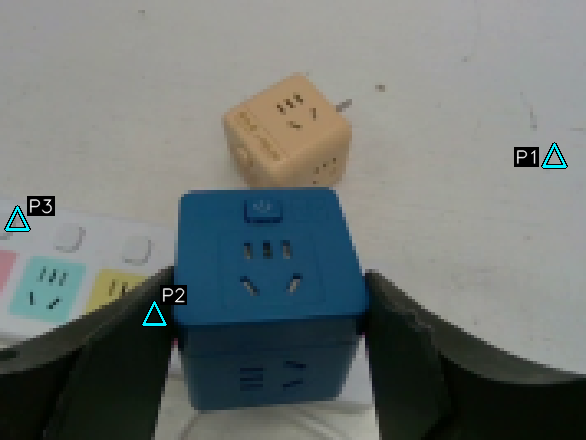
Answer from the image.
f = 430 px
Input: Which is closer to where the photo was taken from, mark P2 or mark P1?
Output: Mark P2 is the nearer one.
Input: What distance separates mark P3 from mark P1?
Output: Around 35.3 cm.
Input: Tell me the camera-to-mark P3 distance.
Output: Estimated at 25.2 cm.
